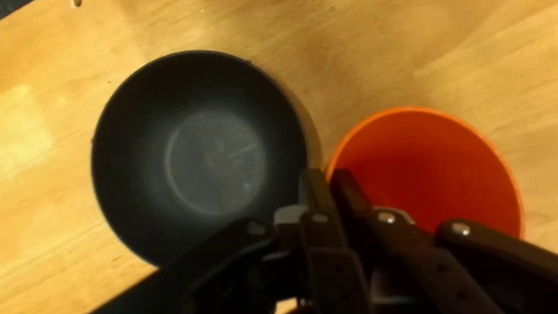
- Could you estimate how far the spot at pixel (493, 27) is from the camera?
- The distance between the lens and the spot at pixel (493, 27) is 37.7 centimetres.
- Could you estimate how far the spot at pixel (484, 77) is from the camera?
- The distance between the lens and the spot at pixel (484, 77) is 37.9 centimetres.
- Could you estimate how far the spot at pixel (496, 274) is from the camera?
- The distance between the lens and the spot at pixel (496, 274) is 11.4 centimetres.
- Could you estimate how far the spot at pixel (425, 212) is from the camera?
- The distance between the lens and the spot at pixel (425, 212) is 21.6 centimetres.
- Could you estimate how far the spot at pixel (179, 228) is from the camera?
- The distance between the lens and the spot at pixel (179, 228) is 38.9 centimetres.
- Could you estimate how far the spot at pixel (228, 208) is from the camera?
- The distance between the lens and the spot at pixel (228, 208) is 40.3 centimetres.
